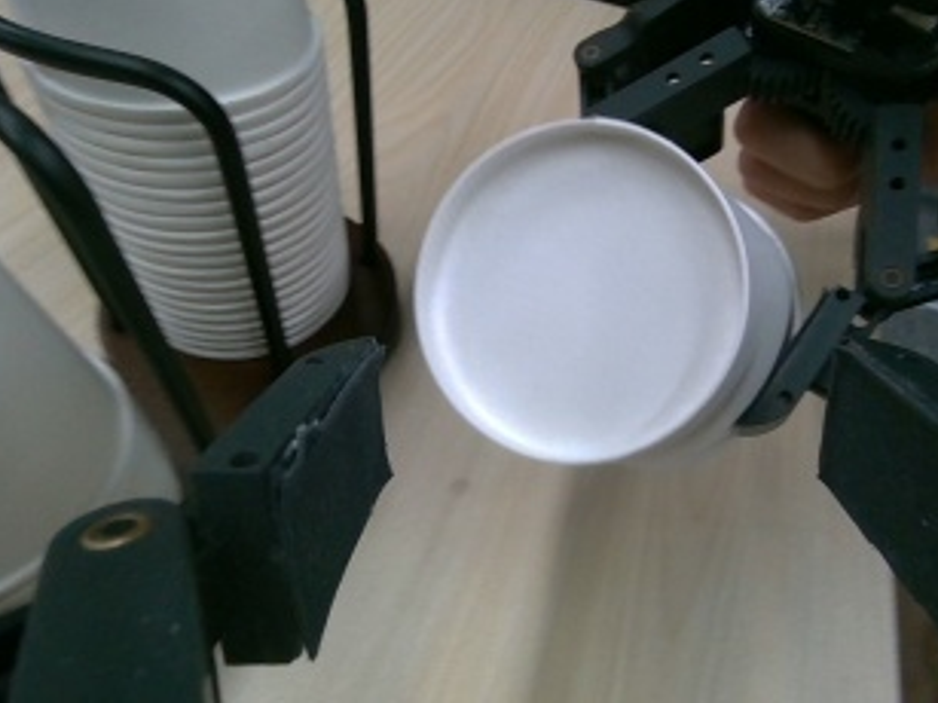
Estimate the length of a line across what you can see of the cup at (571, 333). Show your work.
Actual size: about 5.3 cm
Edges: (492, 442), (696, 163)
Size in the image = sqrt((696 - 492)^2 + (442 - 163)^2) = 346 px
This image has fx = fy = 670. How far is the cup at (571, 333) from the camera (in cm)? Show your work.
Distance = focal length * actual size / size in the image = 670 * 5.3 / 346 = 10.3 cm
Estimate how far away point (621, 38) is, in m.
0.180
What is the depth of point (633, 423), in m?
0.101
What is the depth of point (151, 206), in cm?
17.8
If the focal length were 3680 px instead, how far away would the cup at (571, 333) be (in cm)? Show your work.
Distance = focal length * actual size / size in the image = 3680 * 5.3 / 346 = 56.4 cm
